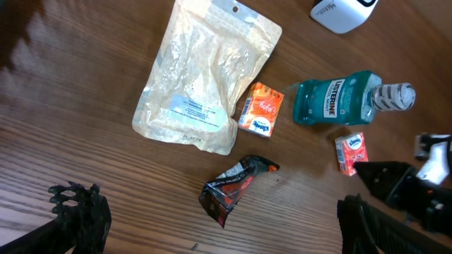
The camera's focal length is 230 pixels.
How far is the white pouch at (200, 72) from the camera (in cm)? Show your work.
Real span ≈ 13.3 cm
Endpoints: (156, 56), (245, 89)
Span in the image = √((245 - 156)² + (89 - 56)²) = 95 px
Depth = focal length × real span / span in the image = 230 × 13.3 / 95 = 32.2 cm
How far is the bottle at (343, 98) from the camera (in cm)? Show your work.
Real span ≈ 17.1 cm
Endpoints: (295, 102), (414, 93)
Span in the image = √((414 - 295)² + (102 - 93)²) = 119 px
Depth = focal length × real span / span in the image = 230 × 17.1 / 119 = 33.1 cm
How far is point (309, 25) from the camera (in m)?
0.41
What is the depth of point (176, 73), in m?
0.31
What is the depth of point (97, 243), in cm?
8.6
